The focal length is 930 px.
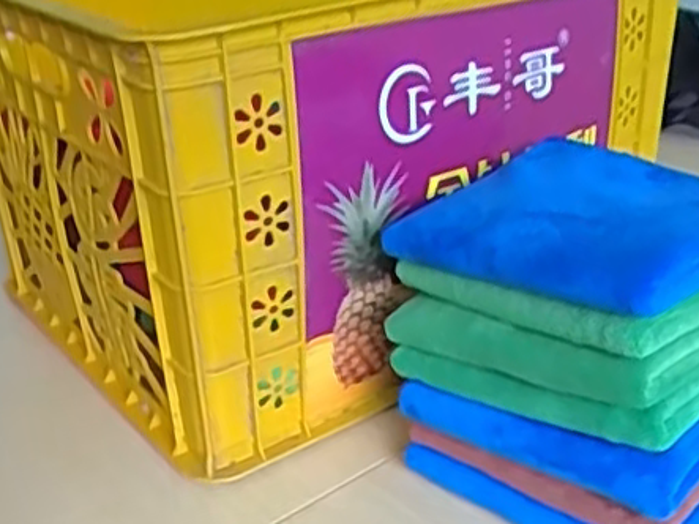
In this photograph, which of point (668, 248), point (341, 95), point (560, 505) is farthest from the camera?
point (341, 95)

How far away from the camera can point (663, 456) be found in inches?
18.29

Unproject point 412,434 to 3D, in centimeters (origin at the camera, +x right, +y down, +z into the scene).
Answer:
(3.9, 10.7, 57.1)

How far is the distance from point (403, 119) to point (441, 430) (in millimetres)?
194

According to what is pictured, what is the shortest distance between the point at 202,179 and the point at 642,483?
28.2 cm

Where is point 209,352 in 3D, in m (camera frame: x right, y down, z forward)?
(-0.083, 0.053, 0.547)

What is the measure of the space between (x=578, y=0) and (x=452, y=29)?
0.449ft

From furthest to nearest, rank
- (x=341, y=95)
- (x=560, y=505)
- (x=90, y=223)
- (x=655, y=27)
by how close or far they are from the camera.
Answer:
(x=655, y=27)
(x=90, y=223)
(x=341, y=95)
(x=560, y=505)

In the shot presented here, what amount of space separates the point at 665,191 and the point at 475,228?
0.116m

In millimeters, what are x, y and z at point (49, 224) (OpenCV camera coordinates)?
(-228, -28, 707)

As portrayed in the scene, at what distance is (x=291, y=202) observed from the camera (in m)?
0.553

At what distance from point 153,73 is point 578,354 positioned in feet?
0.865

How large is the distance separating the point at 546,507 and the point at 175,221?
0.259m

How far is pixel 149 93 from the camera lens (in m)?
0.493

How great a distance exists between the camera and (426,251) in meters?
0.518

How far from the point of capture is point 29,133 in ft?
2.271

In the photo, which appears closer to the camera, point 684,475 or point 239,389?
point 684,475

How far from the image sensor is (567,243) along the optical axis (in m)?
0.467

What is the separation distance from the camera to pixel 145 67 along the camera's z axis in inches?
19.11

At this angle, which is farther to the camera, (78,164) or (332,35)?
(78,164)

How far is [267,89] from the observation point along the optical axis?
517 mm

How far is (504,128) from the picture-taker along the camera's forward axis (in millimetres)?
660

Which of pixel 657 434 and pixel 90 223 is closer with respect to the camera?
pixel 657 434
